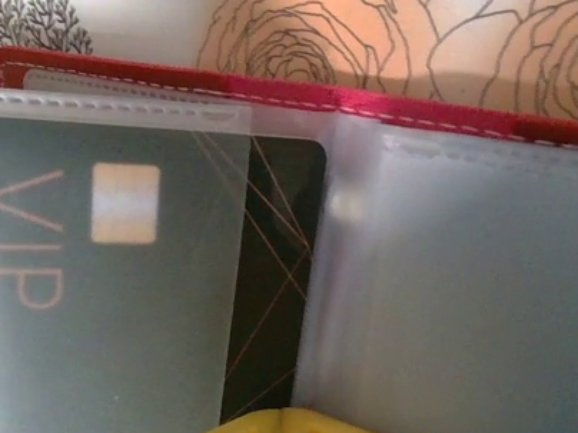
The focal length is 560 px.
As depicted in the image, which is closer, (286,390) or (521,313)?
(521,313)

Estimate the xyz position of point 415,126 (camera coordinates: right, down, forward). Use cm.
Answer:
(1.7, -1.2, 7.5)

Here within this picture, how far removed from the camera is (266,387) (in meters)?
0.091

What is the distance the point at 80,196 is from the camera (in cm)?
7.2

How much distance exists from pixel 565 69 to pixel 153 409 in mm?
75

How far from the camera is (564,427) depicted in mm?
72

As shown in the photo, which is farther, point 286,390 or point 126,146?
point 286,390

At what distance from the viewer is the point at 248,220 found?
0.082 metres

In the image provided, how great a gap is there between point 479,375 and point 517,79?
0.129ft

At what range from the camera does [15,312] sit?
0.074 metres

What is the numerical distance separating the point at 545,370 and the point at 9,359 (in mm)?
72

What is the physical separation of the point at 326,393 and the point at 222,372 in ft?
0.056

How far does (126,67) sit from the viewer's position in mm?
90

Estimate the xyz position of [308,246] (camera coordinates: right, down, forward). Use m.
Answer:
(0.003, 0.005, 0.086)

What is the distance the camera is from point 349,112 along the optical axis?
7.8 cm

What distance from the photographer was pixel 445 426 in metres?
0.079

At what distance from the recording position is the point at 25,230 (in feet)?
0.232

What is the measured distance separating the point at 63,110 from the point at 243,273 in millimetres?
34

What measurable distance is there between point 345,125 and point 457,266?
0.025 m

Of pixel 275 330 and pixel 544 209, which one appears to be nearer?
pixel 544 209

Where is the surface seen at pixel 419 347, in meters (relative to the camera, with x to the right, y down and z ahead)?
(0.018, 0.019, 0.079)
